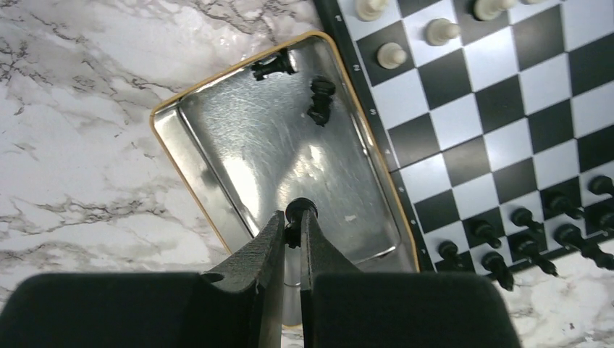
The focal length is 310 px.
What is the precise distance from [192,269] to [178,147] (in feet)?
0.378

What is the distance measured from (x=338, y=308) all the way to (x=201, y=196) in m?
0.238

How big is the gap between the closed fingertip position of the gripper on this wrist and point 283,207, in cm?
10.9

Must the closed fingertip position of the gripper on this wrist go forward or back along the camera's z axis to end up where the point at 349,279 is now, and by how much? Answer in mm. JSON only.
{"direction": "back", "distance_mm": 115}

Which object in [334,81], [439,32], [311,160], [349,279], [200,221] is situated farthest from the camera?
[200,221]

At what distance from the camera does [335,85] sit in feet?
0.691

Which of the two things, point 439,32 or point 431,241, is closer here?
point 439,32

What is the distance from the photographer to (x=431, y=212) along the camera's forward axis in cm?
24.8

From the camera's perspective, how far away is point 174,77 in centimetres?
21.8

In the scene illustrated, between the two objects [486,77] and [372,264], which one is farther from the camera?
[372,264]

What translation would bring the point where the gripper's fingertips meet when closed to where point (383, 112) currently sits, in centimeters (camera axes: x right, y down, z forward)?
(5.8, -6.4, 6.7)

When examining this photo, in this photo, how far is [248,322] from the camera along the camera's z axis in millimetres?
54

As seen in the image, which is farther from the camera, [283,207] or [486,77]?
[283,207]

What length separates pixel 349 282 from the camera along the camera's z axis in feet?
0.110

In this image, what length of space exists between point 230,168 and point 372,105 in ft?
0.378

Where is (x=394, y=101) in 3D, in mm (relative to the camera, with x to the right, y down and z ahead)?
(58, -52, 214)

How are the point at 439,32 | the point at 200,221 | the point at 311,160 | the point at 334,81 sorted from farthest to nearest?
1. the point at 200,221
2. the point at 311,160
3. the point at 334,81
4. the point at 439,32

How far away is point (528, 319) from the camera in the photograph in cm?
32.2

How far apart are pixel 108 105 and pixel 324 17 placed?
0.163 metres

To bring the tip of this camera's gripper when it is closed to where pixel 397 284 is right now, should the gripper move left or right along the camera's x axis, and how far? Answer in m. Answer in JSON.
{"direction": "right", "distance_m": 0.017}

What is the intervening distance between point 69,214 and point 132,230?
0.050 meters

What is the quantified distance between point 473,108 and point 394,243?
0.417 ft

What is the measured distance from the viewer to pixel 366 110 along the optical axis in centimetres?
21.5

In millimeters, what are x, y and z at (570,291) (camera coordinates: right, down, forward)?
(260, 114, 309)

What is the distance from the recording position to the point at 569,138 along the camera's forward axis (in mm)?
229

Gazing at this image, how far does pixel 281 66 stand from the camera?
0.214 meters

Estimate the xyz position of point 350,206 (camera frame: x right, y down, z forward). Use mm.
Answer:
(33, 23, 258)
